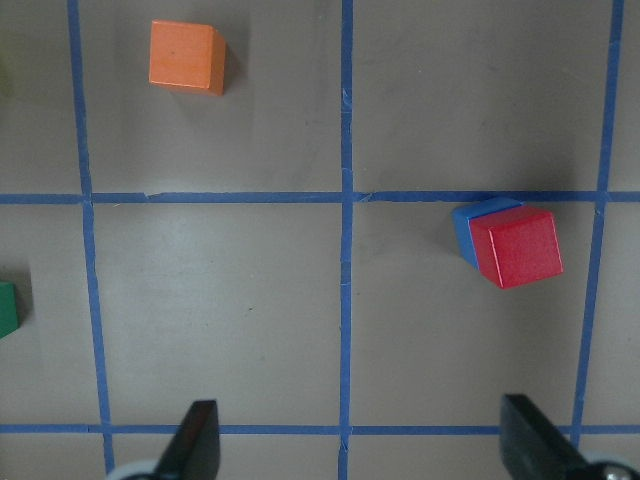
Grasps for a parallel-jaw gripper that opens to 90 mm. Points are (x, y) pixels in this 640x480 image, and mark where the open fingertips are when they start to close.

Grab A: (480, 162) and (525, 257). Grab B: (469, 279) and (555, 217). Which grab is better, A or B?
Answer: B

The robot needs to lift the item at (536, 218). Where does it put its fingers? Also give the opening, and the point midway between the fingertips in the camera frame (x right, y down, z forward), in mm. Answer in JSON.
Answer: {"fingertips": [[464, 278], [556, 208]], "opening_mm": 90, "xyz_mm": [150, 3, 373]}

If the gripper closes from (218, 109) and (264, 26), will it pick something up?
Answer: No

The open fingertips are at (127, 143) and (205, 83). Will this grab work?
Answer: No

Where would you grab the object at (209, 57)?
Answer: [[188, 114], [198, 11]]

